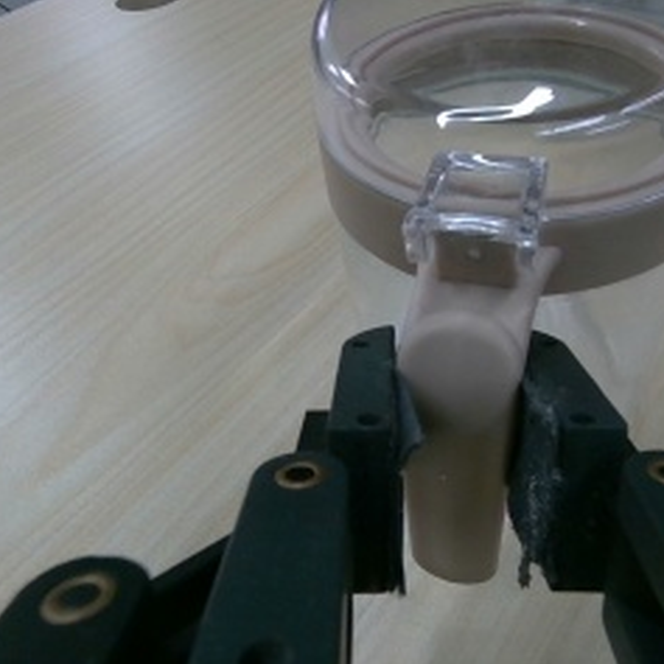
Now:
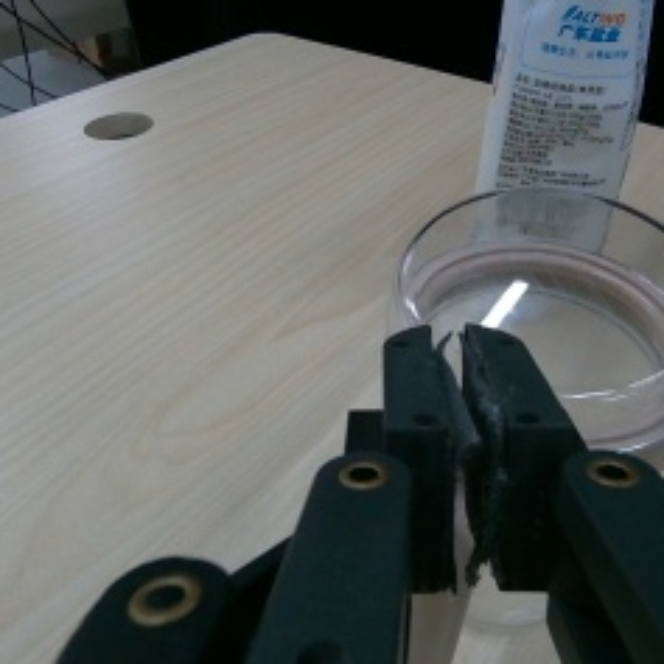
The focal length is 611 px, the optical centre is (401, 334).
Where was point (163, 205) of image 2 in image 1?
[201, 66]
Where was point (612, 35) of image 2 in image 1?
out of view
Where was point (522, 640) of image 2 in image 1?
hidden
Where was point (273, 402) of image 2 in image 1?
[328, 240]
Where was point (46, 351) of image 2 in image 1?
[92, 210]
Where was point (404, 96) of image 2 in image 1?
out of view
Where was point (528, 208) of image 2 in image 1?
out of view
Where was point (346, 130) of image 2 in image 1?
out of view
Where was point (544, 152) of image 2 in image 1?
out of view
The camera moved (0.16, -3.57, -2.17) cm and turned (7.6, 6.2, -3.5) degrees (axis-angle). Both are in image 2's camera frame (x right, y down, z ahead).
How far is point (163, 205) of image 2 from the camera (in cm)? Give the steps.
Same point in image 1: (201, 66)
Lens distortion: small
Corrected for the turn = (201, 66) rotated by (-7.6, -6.2, 3.5) degrees = (151, 136)
Disparity in y = 136 - 205 = -69 px
Pixels from centre = 136 - 334 = -198 px
Depth = (focal length * move down - pixels from centre * move ahead) / disparity = (611 * (-3.57) - (-198) * (-2.17)) / (-69) = (-2181.27 - 429.66) / (-69) = -2610.93 / (-69) = 37.8 cm
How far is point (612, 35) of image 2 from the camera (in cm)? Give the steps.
Same point in image 1: out of view, so can't triangulate
Estimated depth ≈ 21.1 cm
